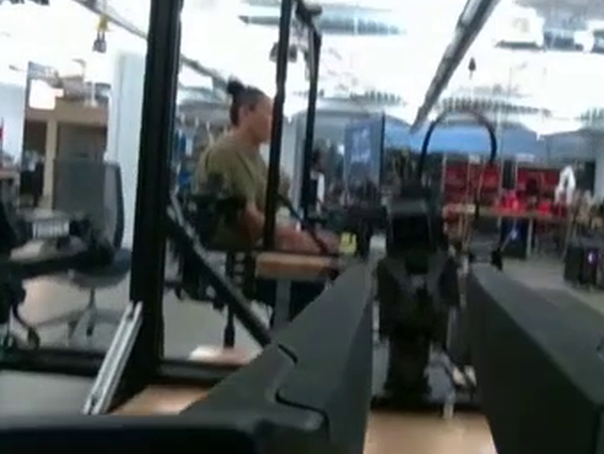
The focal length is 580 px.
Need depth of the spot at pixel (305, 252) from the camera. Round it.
2.1 m

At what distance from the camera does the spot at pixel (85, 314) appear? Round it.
3.6 m

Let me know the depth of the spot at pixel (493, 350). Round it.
0.1 m

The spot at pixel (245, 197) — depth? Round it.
2.3 m

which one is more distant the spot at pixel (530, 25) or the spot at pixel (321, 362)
the spot at pixel (530, 25)

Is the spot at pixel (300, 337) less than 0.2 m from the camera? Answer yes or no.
yes

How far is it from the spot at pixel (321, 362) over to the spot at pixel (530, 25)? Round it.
5.8 m

